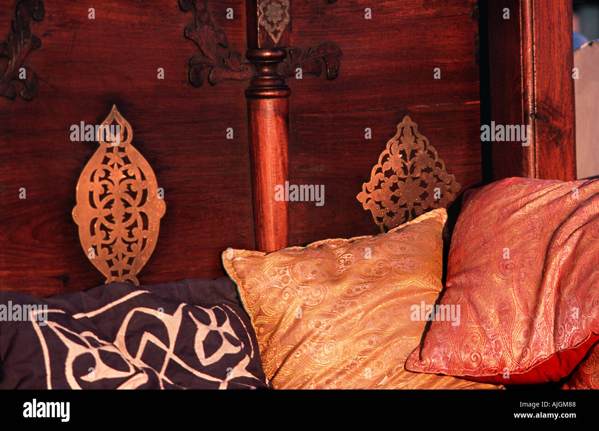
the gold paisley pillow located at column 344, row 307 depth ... 161 cm.
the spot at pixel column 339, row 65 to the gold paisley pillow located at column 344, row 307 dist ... 54 cm.
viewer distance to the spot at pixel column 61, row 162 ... 162 cm.
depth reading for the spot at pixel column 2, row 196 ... 157 cm.
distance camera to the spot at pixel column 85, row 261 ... 165 cm.
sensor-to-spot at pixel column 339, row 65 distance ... 183 cm.
